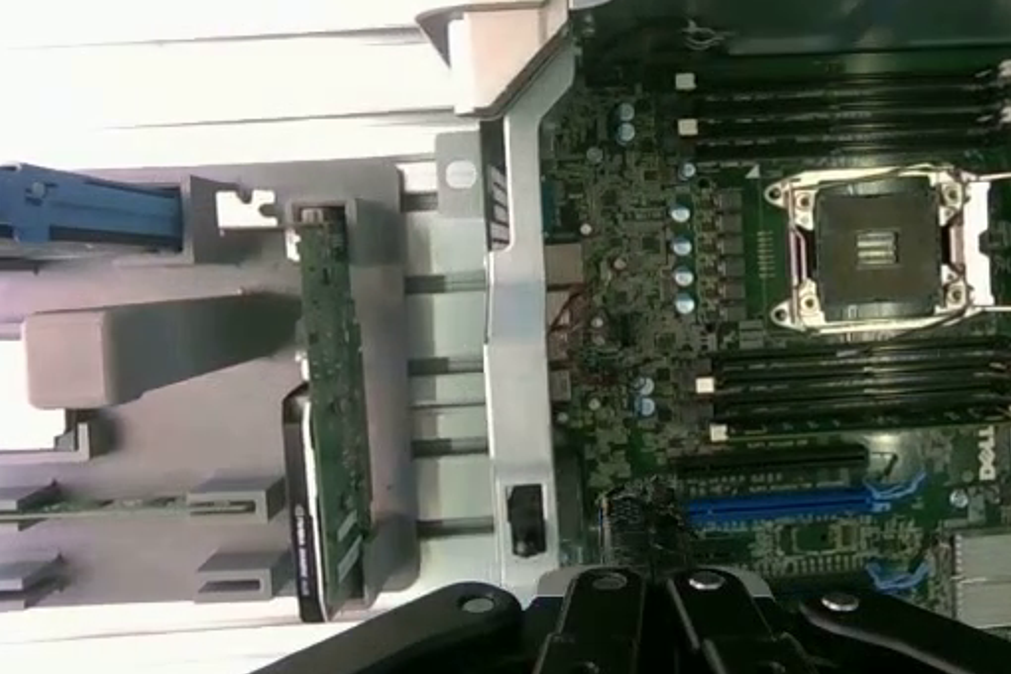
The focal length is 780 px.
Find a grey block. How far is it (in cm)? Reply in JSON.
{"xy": [92, 357], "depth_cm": 22.8}
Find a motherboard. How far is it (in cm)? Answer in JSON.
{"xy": [859, 296], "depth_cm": 36.1}
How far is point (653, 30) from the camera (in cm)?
29.1
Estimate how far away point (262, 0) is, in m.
0.369
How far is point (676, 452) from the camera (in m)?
0.363
